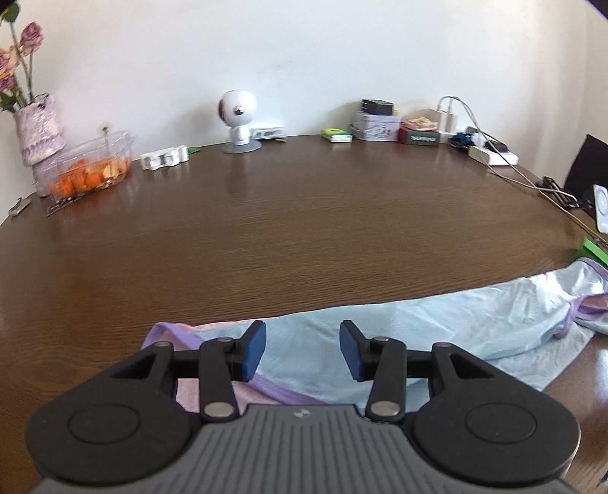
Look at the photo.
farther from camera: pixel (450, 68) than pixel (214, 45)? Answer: yes
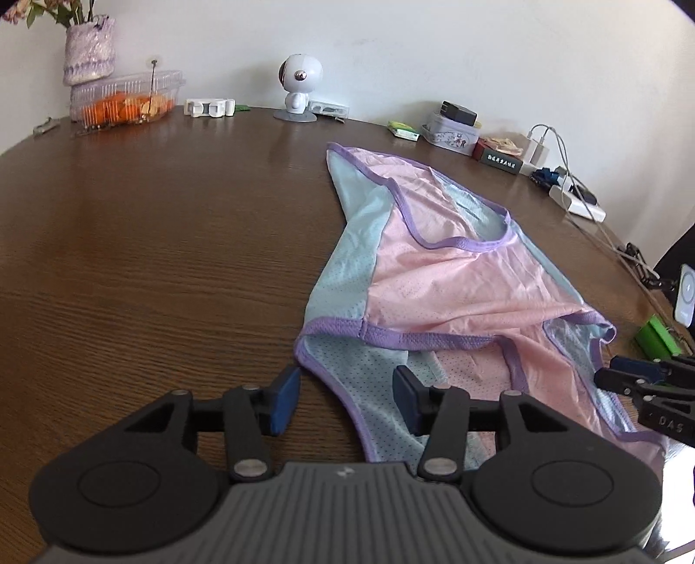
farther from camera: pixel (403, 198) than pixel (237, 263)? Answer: yes
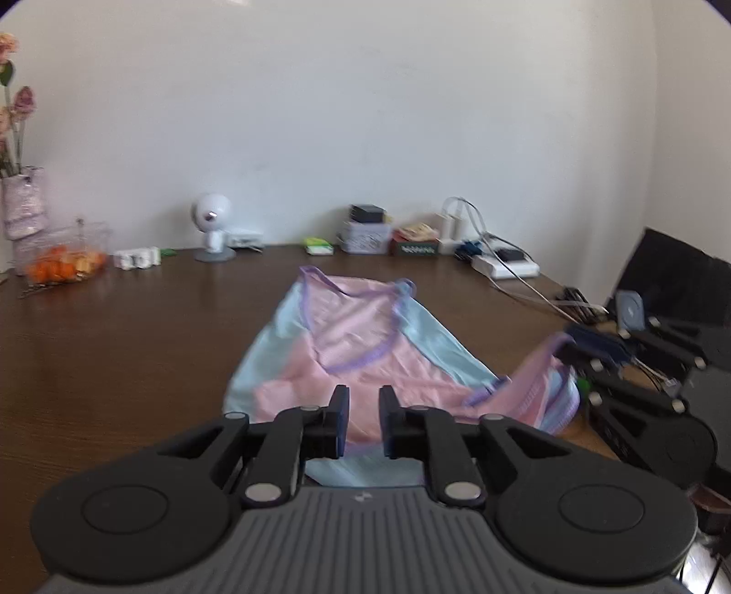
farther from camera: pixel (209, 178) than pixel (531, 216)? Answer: no
